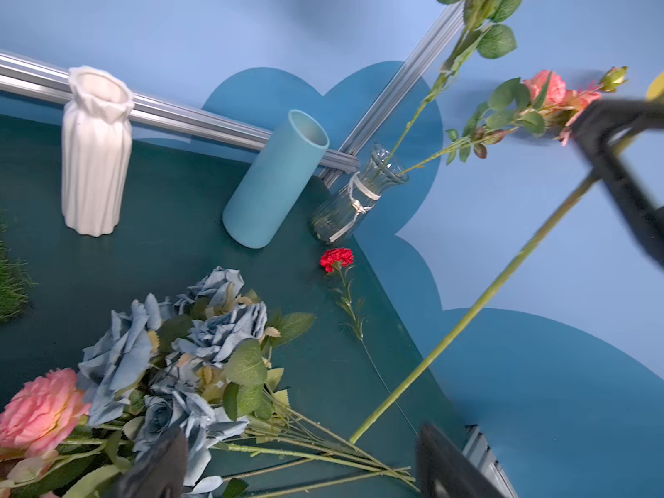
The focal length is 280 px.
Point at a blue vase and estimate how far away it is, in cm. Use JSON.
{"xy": [280, 172], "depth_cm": 39.4}
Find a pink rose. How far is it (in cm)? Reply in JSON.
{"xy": [42, 413], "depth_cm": 21.0}
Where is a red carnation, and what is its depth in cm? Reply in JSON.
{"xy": [341, 255], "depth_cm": 56.4}
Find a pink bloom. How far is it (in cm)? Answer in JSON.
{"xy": [557, 89], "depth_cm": 43.9}
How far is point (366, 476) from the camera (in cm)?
40.8
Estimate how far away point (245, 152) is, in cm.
58.6
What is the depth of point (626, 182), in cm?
12.4
